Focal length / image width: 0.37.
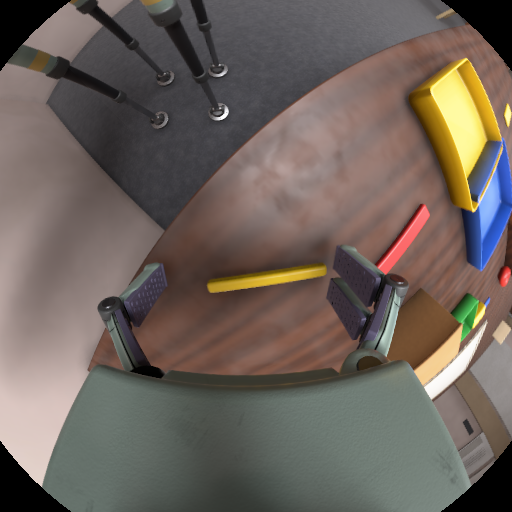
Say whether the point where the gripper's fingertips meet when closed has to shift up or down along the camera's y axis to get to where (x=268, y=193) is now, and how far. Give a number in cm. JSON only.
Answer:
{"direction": "up", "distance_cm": 5.8}

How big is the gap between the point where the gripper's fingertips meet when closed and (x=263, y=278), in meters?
0.023

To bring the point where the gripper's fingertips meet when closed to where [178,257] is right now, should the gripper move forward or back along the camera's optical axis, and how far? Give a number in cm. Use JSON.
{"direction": "forward", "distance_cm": 2.0}

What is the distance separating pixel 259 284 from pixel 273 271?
0.015 m

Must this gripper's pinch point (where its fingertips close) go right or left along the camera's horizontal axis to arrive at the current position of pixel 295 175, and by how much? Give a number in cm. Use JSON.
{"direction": "right", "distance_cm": 3.4}

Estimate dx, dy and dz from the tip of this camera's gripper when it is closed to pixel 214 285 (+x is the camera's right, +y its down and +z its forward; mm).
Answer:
(-28, 11, 20)

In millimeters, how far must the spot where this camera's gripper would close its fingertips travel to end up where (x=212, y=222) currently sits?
48

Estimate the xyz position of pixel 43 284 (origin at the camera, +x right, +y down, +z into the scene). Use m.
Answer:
(-0.530, 0.071, 0.254)

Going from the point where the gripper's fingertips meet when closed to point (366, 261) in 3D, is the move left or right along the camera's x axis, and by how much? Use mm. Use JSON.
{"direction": "right", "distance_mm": 68}

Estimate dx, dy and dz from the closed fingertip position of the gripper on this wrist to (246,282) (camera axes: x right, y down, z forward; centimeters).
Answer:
(-0.2, 0.8, 2.0)

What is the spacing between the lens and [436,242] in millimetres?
154

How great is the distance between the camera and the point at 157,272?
114mm

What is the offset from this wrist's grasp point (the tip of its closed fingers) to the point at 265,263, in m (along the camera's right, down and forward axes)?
(0.013, -0.007, 0.025)

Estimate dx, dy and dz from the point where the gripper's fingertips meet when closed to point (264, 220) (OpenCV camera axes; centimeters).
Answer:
(1.1, -3.9, 1.1)

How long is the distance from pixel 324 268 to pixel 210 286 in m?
0.094

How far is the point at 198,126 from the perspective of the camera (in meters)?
0.726

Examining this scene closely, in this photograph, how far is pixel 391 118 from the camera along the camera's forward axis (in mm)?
105

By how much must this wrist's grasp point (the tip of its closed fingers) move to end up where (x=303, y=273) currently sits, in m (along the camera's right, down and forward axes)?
(0.043, 0.001, 0.019)

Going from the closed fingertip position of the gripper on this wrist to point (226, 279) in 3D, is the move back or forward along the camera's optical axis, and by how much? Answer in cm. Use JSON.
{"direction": "forward", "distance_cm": 2.2}
